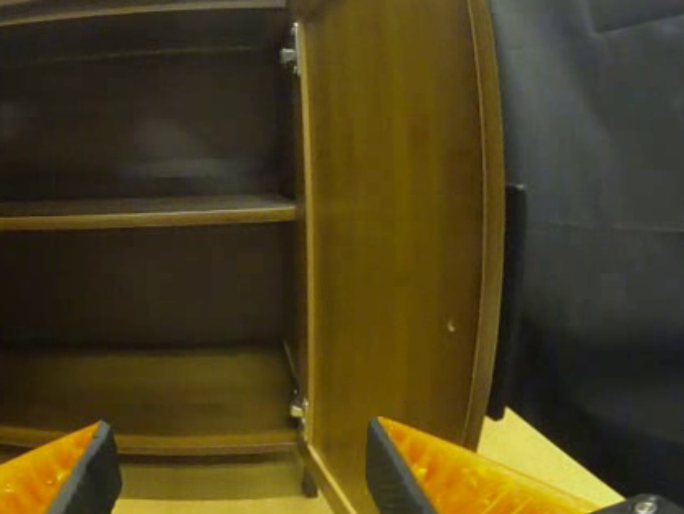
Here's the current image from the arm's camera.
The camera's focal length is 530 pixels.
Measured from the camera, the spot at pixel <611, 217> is 29 inches away.
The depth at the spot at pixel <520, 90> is 36 inches.
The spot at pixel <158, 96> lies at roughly 26 inches from the camera.
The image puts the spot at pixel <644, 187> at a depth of 27 inches.
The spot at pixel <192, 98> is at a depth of 26 inches.
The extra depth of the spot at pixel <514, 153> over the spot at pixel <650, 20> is 13 inches.
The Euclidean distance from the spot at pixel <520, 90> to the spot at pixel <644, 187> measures 14 inches.
